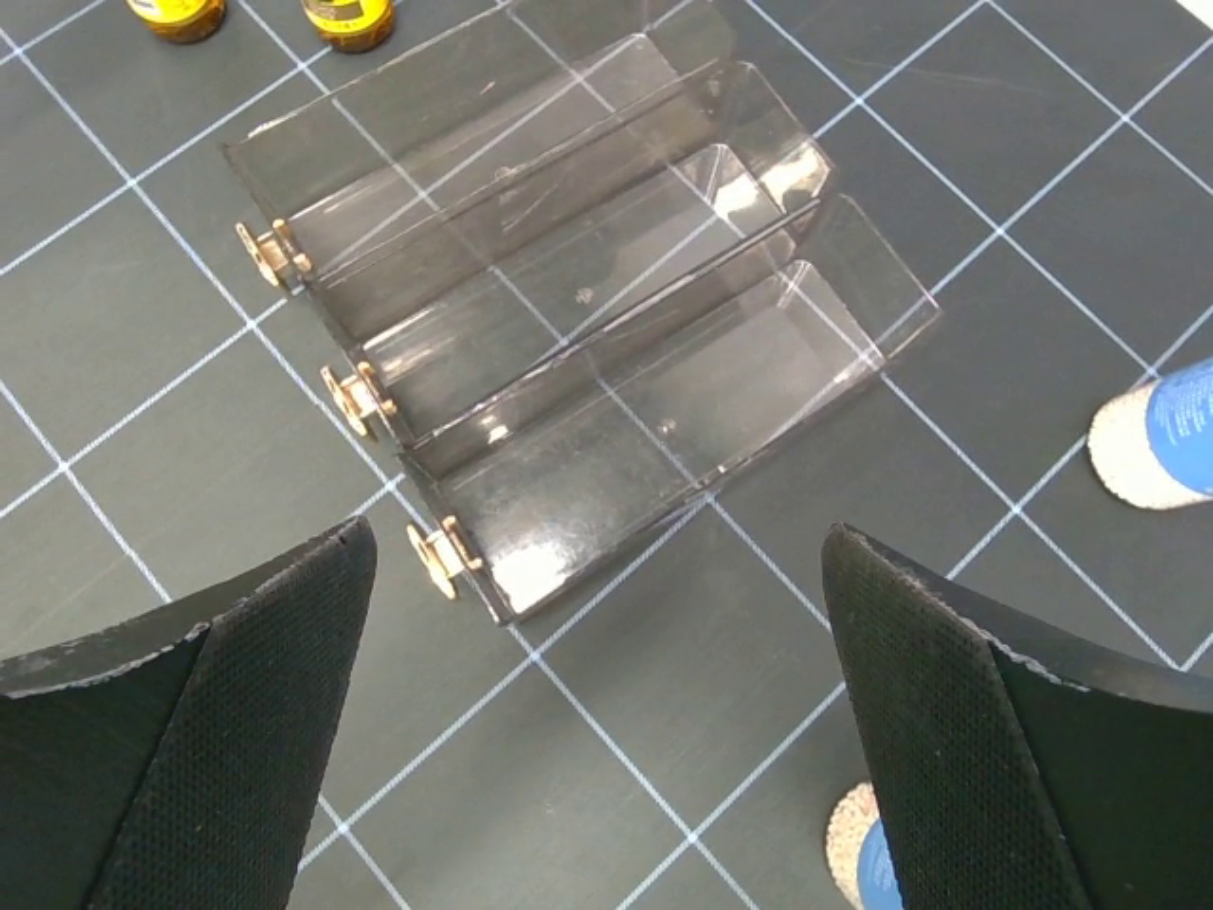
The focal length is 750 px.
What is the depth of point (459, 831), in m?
0.32
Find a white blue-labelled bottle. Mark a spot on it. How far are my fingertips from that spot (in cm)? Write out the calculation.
Where the fingertips would meet: pixel (595, 544), depth ~ 14.9 cm
White blue-labelled bottle: pixel (1151, 435), depth ~ 32.3 cm
Forward = object depth - fingertip depth = 32.3 - 14.9 = 17.4 cm
Right of the fingertips ~ 24.1 cm
Down from the fingertips ~ -2.6 cm
Distance = sqrt(forward**2 + right**2 + down**2) = sqrt(17.4**2 + 24.1**2 + (-2.6)**2) = 29.8 cm
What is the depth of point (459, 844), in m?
0.32
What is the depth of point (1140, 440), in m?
0.33
